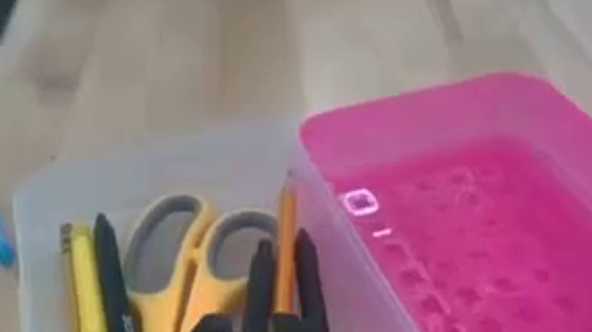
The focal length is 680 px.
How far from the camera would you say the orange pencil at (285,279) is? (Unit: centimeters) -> 27.8 centimeters
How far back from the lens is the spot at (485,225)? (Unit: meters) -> 0.327 meters
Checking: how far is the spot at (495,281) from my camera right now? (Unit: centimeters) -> 30.1 centimeters
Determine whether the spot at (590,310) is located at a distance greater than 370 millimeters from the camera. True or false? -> false
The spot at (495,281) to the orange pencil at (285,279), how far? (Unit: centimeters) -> 9.2 centimeters
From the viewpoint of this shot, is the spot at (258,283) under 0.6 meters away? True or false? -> true
